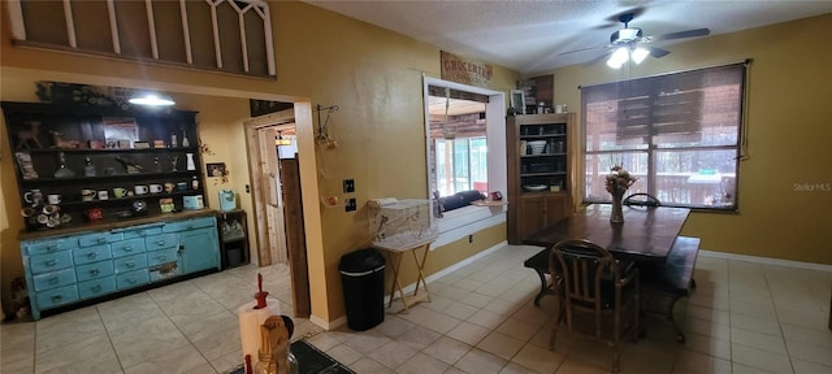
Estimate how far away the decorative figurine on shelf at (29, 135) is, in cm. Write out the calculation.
Opposite edges: (29, 120), (29, 149)
True size ≈ 30.2 cm
Size in pixels = 149 - 120 = 29 px
Focal length ≈ 350 px
Distance from the camera = focal length × true size / size in pixels = 350 × 30.2 / 29 = 364.5 cm
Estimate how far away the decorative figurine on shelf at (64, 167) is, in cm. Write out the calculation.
Opposite edges: (63, 152), (63, 178)
True size ≈ 29.3 cm
Size in pixels = 178 - 152 = 26 px
Distance from the camera = focal length × true size / size in pixels = 350 × 29.3 / 26 = 394.4 cm
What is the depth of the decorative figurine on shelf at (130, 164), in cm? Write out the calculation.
Opposite edges: (114, 158), (143, 171)
True size ≈ 39.4 cm
Size in pixels = √((143 - 114)² + (171 - 158)²) = 32 px
Distance from the camera = focal length × true size / size in pixels = 350 × 39.4 / 32 = 430.9 cm
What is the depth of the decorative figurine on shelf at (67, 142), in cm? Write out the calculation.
Opposite edges: (50, 132), (85, 145)
True size ≈ 41.0 cm
Size in pixels = √((85 - 50)² + (145 - 132)²) = 37 px
Distance from the camera = focal length × true size / size in pixels = 350 × 41.0 / 37 = 387.8 cm
